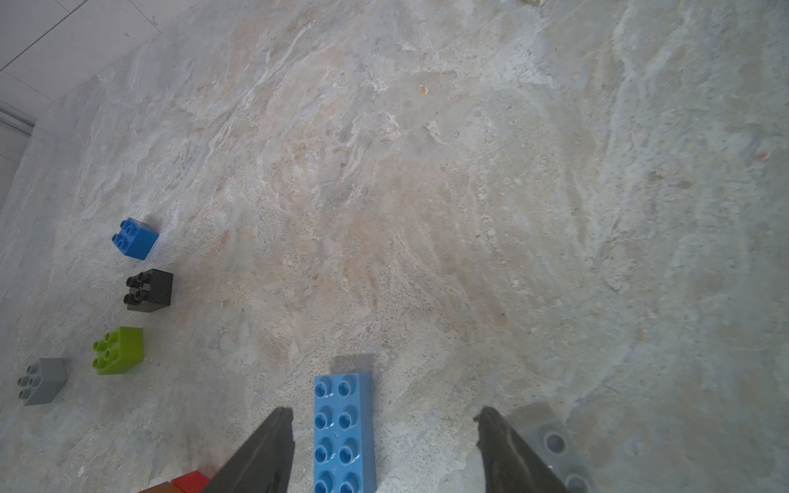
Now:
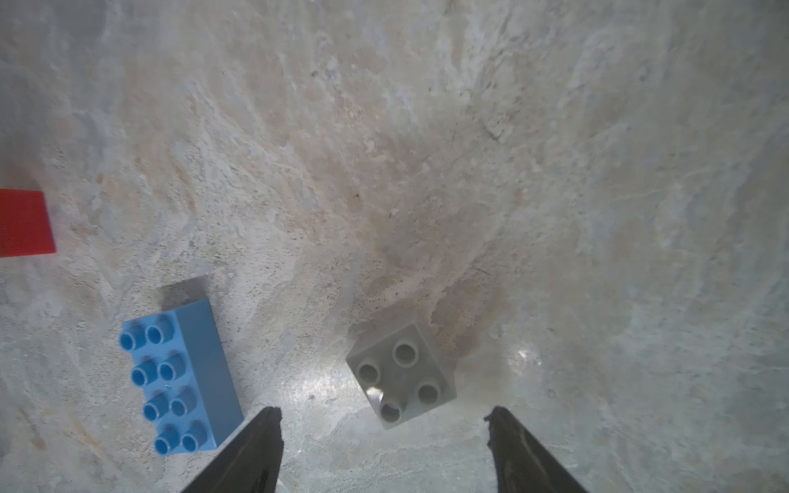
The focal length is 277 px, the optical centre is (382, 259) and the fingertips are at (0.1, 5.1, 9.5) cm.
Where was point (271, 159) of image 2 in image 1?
[439, 281]
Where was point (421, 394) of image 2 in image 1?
[570, 485]
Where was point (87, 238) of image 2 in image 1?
[293, 312]
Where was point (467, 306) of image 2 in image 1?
[600, 419]
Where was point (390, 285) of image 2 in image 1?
[528, 387]
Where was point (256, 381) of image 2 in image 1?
[396, 453]
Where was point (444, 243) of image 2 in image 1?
[576, 361]
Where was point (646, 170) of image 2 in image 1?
[754, 330]
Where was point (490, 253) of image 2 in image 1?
[618, 375]
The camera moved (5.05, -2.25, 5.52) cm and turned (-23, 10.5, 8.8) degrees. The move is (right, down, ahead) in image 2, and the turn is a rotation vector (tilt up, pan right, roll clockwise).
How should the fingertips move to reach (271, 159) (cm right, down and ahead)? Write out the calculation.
Match in image 1: (439, 281)
Lens distortion: small
Corrected for the turn = (439, 281) rotated by (23, -10.5, -8.8) degrees = (383, 162)
Parallax in x = 383 - 271 = 112 px
Pixels from centre = 383 - 382 = 1 px
Depth = (focal length * move right - pixels from centre * move ahead) / parallax = (277 * 5.05 - 1 * 5.52) / 112 = (1398.85 - 5.52) / 112 = 1393.33 / 112 = 12.4 cm
Right of the camera: about -5.0 cm
Down from the camera: about -4.2 cm
From the fingertips = (right, down, depth) - fingertips = (-5.0, -4.2, 12.4) - (0.1, 5.1, 9.5) = (-5.1, -9.3, 2.9) cm
If I closed now, would that point be between the fingertips? no
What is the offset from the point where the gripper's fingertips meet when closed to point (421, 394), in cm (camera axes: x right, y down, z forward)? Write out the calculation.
Match in image 1: (570, 485)
Lens distortion: small, but non-square pixels can throw off triangulation
Depth by eye: about 10.5 cm
Right of the camera: about 1.5 cm
Down from the camera: about 4.8 cm
From the fingertips = (right, down, depth) - fingertips = (1.5, 4.8, 10.5) - (0.1, 5.1, 9.5) = (1.4, -0.3, 1.0) cm
If I closed now, would that point be between the fingertips? maybe
